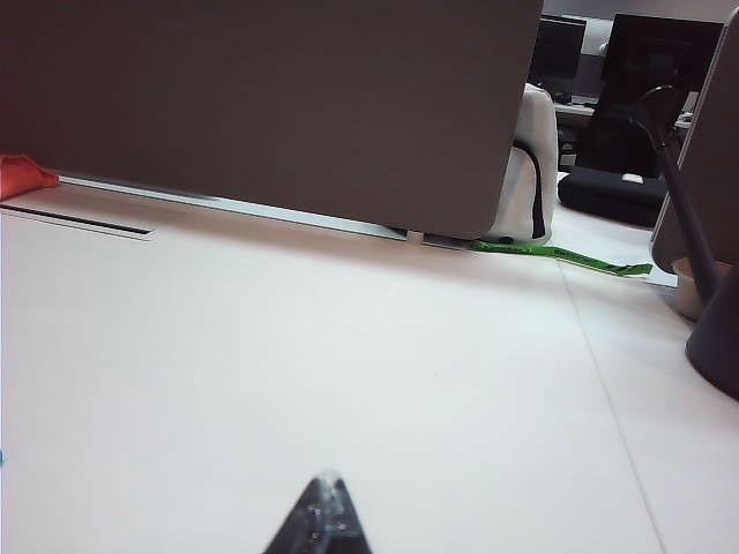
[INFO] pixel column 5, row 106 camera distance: 29.2 inches.
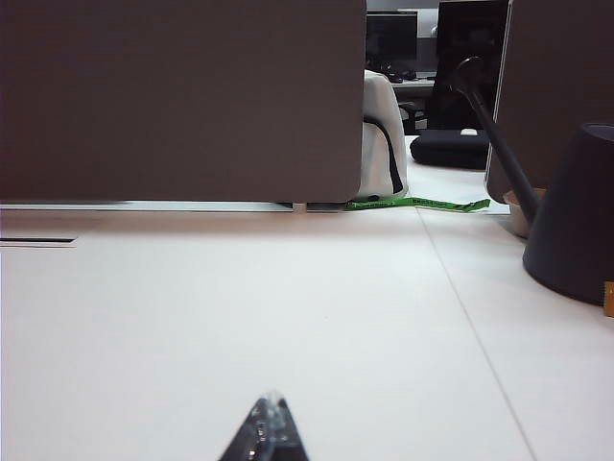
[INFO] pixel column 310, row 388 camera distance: 14.0 inches.
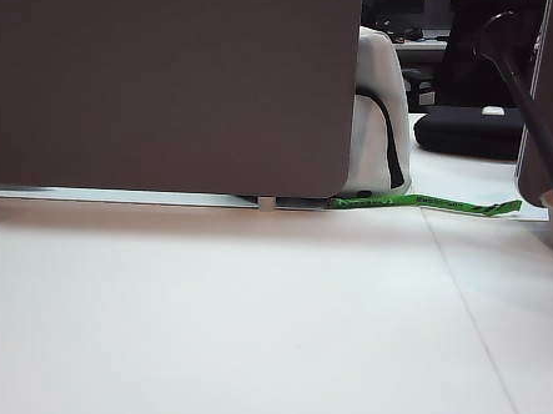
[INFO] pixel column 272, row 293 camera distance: 20.7 inches.
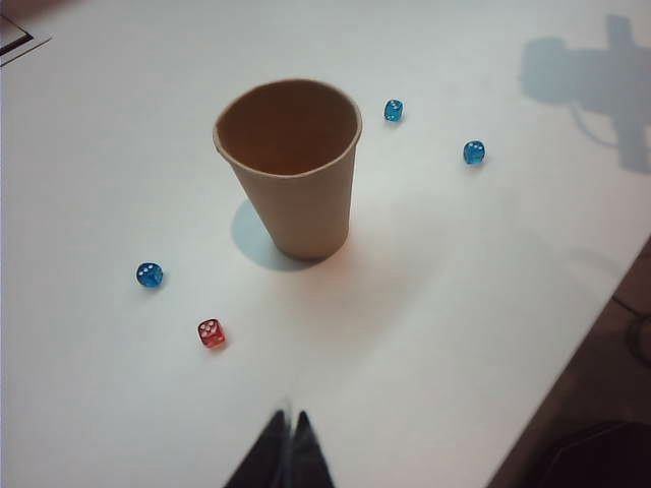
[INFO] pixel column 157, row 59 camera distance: 17.2 inches.
